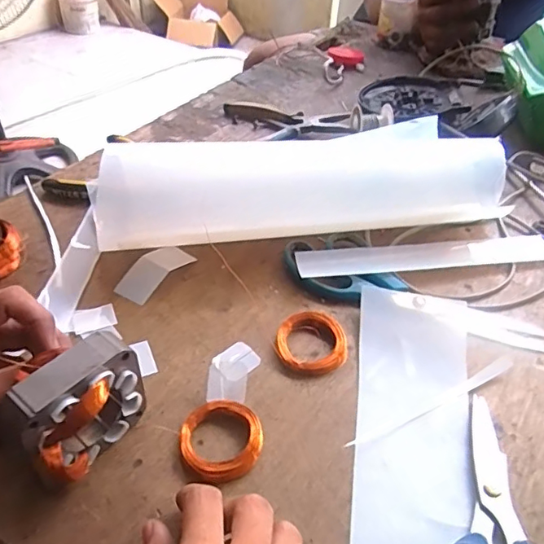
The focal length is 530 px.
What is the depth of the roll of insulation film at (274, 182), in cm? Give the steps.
Endpoints: (90, 201), (507, 166)
True size ≈ 40.8 cm
Size in the image = √((507 - 90)² + (201 - 166)²) = 418 px
Distance = focal length · true size / size in the image = 530 · 40.8 / 418 = 51.7 cm
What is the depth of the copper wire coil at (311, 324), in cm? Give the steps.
Endpoints: (274, 343), (348, 343)
True size ≈ 5.9 cm
Size in the image = 348 - 274 = 74 px
Distance = focal length · true size / size in the image = 530 · 5.9 / 74 = 42.3 cm
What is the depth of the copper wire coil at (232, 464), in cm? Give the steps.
Endpoints: (178, 442), (263, 442)
True size ≈ 5.7 cm
Size in the image = 263 - 178 = 85 px
Distance = focal length · true size / size in the image = 530 · 5.7 / 85 = 35.5 cm
